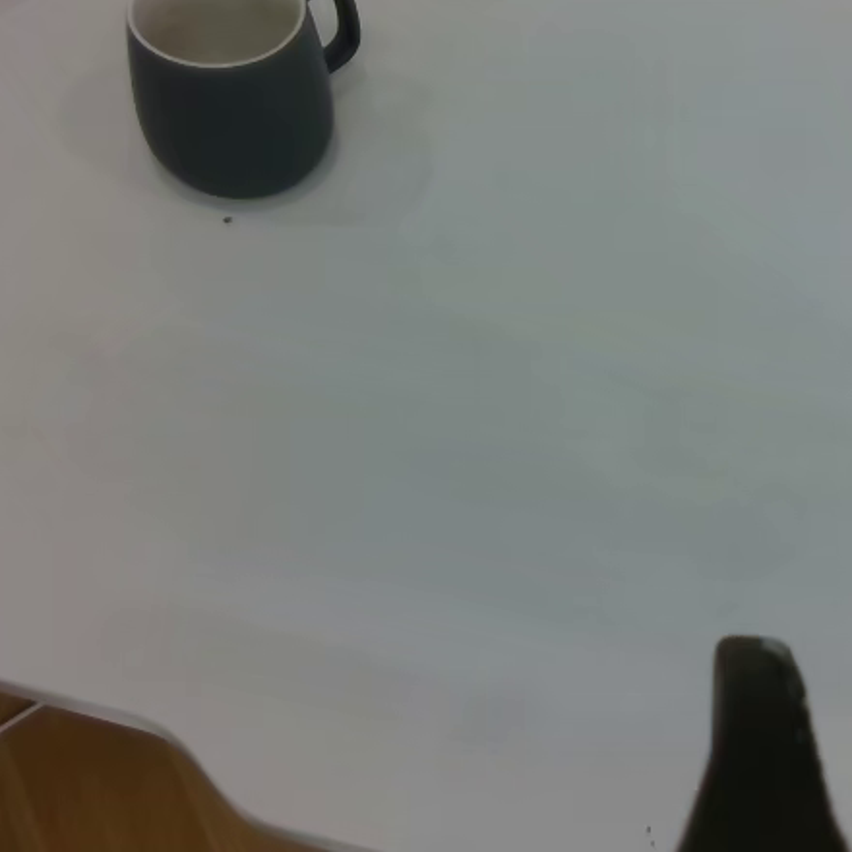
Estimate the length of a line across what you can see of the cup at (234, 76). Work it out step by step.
Physical size ≈ 9.2 cm
Endpoints: (130, 63), (329, 88)
Apparent size = √((329 - 130)² + (88 - 63)²) = 201 px
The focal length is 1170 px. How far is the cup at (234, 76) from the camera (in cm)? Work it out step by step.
Depth = focal length · physical size / apparent size = 1170 · 9.2 / 201 = 53.6 cm
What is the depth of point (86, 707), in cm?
46.0
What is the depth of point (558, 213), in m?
0.604
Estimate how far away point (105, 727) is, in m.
0.467
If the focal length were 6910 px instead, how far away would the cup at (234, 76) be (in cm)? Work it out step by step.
Depth = focal length · physical size / apparent size = 6910 · 9.2 / 201 = 316.3 cm
